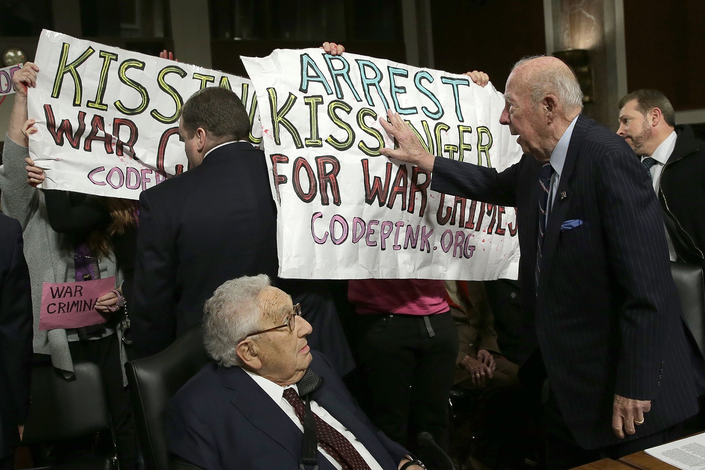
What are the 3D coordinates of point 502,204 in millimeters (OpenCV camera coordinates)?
(564, -114, 2447)

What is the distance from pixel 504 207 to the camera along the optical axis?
274cm

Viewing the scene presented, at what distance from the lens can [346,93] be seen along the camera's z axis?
240cm

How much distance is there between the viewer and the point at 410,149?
240 centimetres

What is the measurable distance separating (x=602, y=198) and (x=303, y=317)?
3.57 feet

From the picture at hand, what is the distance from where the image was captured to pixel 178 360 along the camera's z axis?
1.84 meters

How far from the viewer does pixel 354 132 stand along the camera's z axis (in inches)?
92.7

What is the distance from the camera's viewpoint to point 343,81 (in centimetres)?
241

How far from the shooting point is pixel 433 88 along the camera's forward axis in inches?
104

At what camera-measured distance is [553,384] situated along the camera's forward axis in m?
1.92

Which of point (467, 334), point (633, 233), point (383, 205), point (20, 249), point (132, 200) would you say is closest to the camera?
point (633, 233)

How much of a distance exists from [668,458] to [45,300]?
2.15 metres

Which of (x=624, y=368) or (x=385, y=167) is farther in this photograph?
(x=385, y=167)

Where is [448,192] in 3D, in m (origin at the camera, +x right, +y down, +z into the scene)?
(0.35, -0.16, 2.40)

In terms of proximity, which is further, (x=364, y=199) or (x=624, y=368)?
(x=364, y=199)

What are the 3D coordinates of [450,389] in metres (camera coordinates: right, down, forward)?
(0.45, 0.71, 2.98)

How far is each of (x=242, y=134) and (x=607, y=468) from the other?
151 centimetres

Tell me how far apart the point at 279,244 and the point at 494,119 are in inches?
46.0

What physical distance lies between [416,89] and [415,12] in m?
6.86

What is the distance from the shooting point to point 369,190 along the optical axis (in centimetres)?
233

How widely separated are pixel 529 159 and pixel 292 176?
81 centimetres

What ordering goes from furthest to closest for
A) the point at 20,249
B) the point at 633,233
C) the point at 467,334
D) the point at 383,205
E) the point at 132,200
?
the point at 467,334 > the point at 132,200 > the point at 383,205 > the point at 20,249 > the point at 633,233

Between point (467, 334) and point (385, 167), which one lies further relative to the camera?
point (467, 334)
